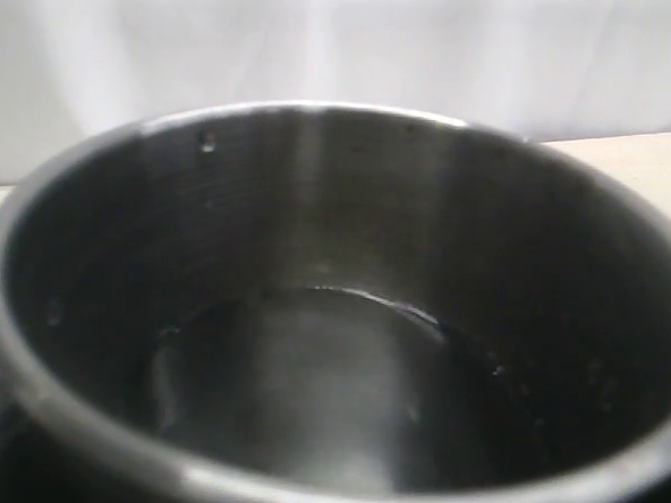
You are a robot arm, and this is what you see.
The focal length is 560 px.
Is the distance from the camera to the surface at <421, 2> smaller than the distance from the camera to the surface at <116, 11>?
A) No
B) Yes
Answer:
A
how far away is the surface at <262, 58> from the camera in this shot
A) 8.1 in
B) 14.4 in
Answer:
B
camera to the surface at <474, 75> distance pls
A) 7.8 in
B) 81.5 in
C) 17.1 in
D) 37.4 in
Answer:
C
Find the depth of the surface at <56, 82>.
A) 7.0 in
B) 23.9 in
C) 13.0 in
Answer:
C
